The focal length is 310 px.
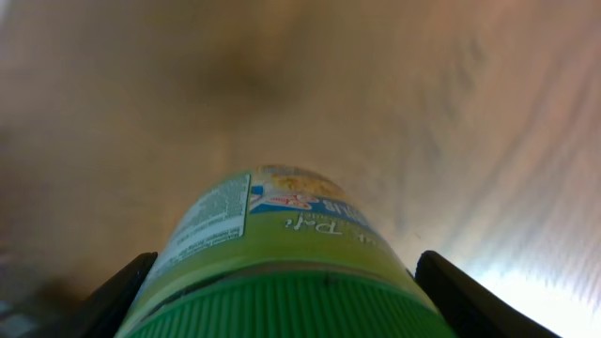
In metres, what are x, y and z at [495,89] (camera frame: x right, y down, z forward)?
(0.169, -0.067, 0.259)

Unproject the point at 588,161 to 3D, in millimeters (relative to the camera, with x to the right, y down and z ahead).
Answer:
(236, -5, 245)

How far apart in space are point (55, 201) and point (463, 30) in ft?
1.510

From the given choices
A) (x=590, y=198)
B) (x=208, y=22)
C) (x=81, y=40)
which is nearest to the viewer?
(x=590, y=198)

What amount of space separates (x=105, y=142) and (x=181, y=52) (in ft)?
0.431

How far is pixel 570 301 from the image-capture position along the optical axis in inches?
9.71

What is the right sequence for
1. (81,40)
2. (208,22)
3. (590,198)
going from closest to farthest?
(590,198) < (208,22) < (81,40)

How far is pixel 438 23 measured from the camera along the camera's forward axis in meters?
0.268

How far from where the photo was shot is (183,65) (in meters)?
0.316

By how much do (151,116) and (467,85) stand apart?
12.18 inches

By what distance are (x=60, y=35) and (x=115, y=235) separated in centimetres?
23.8

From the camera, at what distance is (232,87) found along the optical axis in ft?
1.003

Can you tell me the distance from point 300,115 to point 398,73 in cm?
9.6

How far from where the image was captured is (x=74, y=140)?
0.343 m

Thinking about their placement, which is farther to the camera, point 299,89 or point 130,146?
point 130,146

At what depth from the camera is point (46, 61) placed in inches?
13.79

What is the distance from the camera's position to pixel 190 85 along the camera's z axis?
0.315 metres

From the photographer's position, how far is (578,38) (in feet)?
0.810

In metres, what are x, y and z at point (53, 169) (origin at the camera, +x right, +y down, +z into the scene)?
(-0.282, 0.002, 0.348)

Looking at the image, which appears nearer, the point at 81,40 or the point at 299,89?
the point at 299,89

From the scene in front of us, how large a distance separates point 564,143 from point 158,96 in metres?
0.379

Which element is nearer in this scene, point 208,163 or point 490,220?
point 490,220

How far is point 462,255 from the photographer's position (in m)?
0.263
